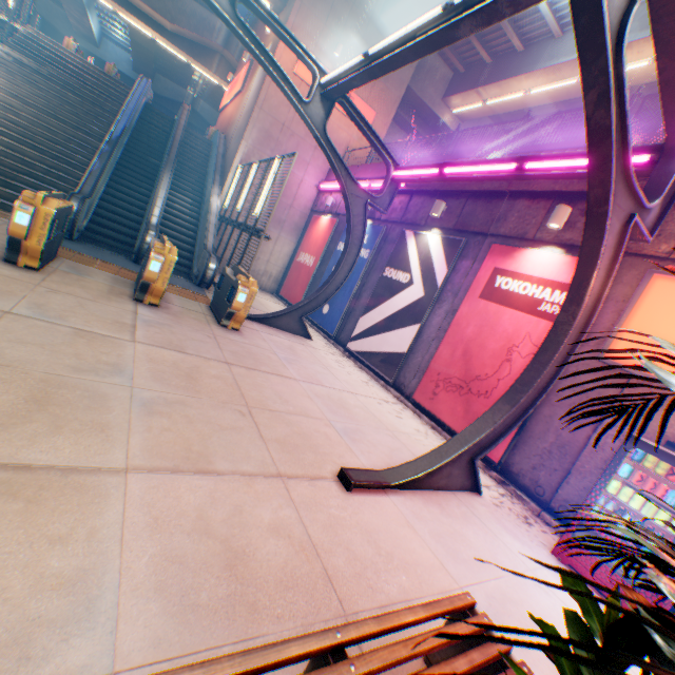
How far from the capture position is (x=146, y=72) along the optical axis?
37.7 metres

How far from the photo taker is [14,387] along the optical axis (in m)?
3.23

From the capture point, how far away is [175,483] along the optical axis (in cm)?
300

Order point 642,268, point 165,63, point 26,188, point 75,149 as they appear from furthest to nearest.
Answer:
point 165,63
point 75,149
point 26,188
point 642,268

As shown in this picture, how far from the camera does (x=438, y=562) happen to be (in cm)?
357

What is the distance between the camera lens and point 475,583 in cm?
352

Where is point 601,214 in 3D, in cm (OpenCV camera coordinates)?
(356, -165, 454)

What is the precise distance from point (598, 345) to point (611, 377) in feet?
17.2

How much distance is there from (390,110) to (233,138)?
828 cm

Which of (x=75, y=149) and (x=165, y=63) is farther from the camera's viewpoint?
(x=165, y=63)

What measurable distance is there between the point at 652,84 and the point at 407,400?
59.8ft

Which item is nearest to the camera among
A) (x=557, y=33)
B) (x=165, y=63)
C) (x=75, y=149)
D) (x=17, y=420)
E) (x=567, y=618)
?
(x=567, y=618)

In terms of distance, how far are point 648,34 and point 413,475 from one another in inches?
656

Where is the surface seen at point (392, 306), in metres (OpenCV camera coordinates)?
(1.70, -0.96, 10.37)

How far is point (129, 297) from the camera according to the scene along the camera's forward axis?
7199 mm

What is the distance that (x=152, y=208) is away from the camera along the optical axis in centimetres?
1180

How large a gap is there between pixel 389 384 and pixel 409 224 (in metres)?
5.28

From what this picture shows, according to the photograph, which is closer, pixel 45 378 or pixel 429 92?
pixel 45 378

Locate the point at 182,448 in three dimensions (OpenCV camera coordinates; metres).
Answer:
(-1.59, 1.15, 3.47)

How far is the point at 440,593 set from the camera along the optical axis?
10.4 feet

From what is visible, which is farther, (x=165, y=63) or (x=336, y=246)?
(x=165, y=63)

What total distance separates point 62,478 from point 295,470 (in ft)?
7.21

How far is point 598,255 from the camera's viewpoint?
4.76 m
